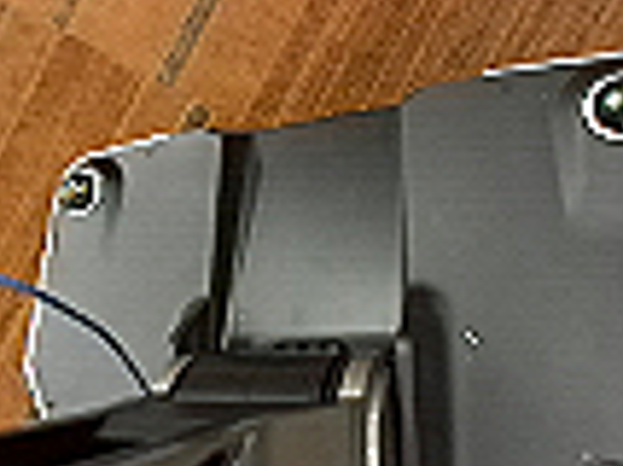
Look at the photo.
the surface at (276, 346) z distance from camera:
47.9 centimetres.
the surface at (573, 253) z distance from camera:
38.2 centimetres.
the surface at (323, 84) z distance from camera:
79.7 centimetres.
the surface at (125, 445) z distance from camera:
25.4 centimetres.
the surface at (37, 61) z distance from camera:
100.5 centimetres.
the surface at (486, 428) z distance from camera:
37.5 centimetres.
